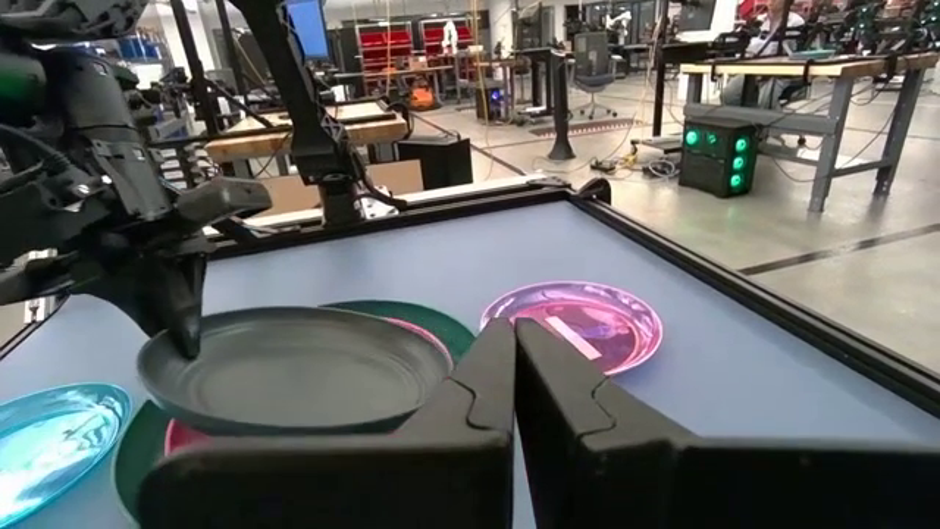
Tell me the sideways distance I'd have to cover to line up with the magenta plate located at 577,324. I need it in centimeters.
right: 9.3 centimeters
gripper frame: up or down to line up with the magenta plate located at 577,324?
down
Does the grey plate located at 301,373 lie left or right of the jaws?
left
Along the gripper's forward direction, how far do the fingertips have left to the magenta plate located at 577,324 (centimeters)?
roughly 30.9 centimeters
